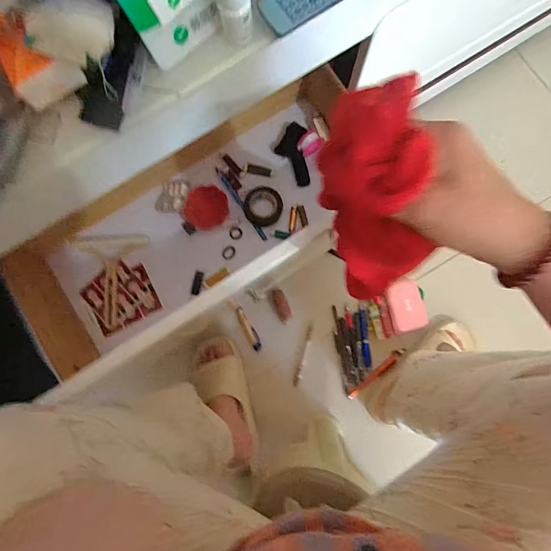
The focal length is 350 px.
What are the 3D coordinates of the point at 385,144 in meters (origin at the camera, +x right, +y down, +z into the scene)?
(0.062, -0.074, 0.198)

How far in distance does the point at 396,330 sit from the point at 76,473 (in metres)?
0.58

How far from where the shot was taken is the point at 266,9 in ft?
1.08

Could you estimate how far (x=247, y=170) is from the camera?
1.929ft

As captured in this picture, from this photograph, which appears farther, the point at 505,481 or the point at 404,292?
the point at 404,292

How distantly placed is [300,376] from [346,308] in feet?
0.55

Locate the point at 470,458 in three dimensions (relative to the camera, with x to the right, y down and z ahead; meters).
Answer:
(0.193, 0.181, 0.347)

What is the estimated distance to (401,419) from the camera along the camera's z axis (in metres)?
0.58

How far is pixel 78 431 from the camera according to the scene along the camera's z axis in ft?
1.05

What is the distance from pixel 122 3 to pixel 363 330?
2.056ft

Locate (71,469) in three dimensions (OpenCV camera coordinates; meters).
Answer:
(-0.174, 0.165, 0.299)

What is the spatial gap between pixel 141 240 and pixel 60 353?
207mm

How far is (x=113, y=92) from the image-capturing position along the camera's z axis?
1.026ft

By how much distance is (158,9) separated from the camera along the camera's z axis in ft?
0.99

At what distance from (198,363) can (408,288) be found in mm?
442

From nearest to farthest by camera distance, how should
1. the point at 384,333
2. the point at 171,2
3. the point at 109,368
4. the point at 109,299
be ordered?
1. the point at 171,2
2. the point at 109,368
3. the point at 109,299
4. the point at 384,333

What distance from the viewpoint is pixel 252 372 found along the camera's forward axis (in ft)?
2.31

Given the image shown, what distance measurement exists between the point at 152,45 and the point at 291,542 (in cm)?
43.8

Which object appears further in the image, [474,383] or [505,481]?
[474,383]

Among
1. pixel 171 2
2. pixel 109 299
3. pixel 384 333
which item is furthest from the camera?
pixel 384 333

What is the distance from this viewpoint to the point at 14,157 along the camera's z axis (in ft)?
1.03

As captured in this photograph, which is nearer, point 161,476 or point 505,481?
point 505,481

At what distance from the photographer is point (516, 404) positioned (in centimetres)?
31.9
